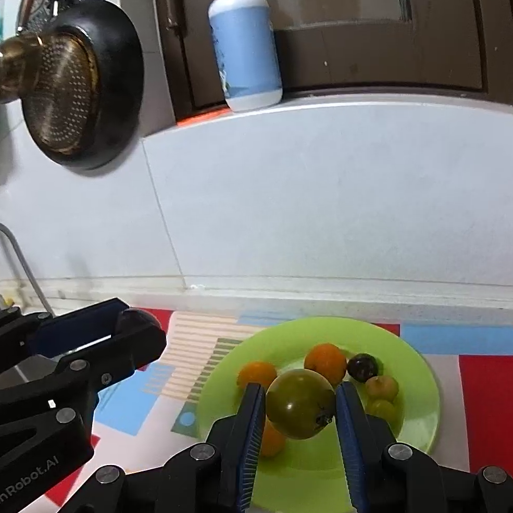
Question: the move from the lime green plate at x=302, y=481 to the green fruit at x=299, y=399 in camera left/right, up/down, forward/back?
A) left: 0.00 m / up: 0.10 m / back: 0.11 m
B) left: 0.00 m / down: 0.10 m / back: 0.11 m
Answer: A

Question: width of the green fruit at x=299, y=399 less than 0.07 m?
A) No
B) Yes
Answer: B

